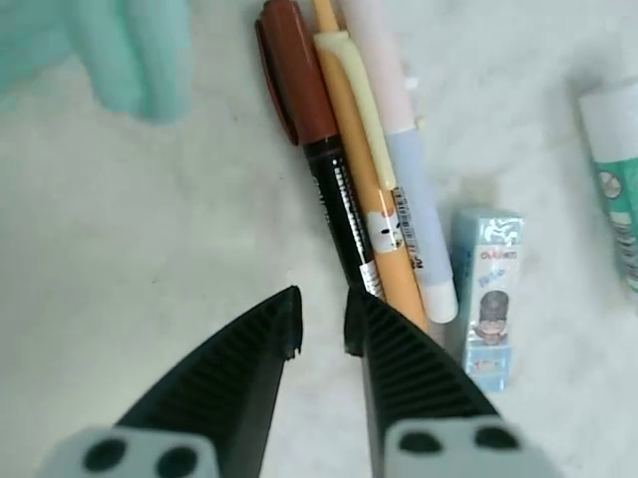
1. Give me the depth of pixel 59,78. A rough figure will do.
About 13 cm.
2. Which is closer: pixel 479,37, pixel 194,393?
Pixel 194,393 is closest.
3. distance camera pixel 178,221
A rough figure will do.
14 cm.
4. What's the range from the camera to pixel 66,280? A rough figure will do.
It's roughly 14 cm from the lens.
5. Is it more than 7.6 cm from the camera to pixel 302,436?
Yes.
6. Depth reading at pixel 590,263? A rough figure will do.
Its depth is about 16 cm.
